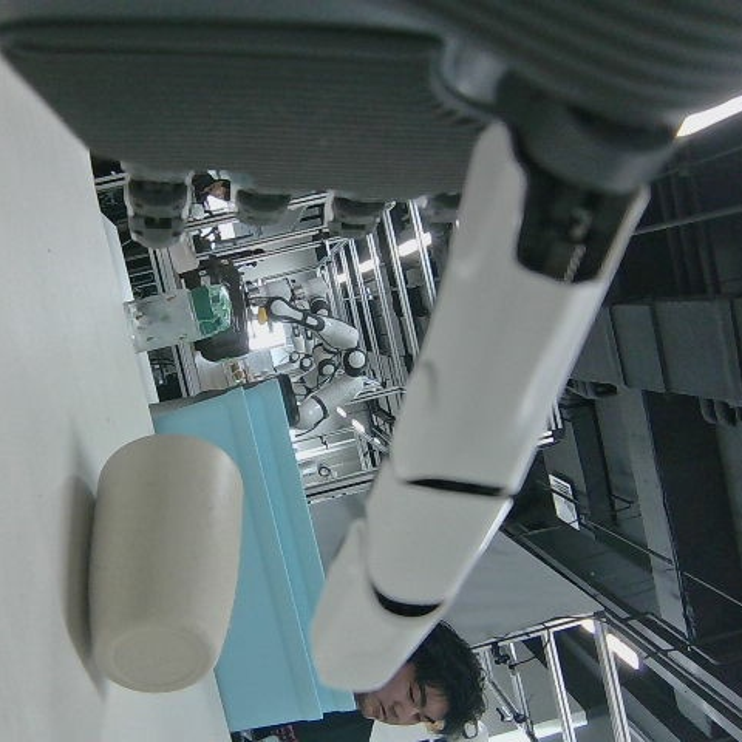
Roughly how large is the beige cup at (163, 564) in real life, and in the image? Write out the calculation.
Physical span ≈ 12.1 cm
Edges: (154, 692), (174, 436)
Span in pixels = √((174 - 154)² + (692 - 436)²) = 257 px
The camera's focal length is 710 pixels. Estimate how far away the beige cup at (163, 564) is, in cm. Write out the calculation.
Distance from the camera = focal length × physical span / span in pixels = 710 × 12.1 / 257 = 33.4 cm
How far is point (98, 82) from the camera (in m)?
0.162
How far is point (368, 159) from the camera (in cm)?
18.3
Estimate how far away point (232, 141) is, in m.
0.180
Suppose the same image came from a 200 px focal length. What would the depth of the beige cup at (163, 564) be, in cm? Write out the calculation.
Distance from the camera = focal length × physical span / span in pixels = 200 × 12.1 / 257 = 9.4 cm
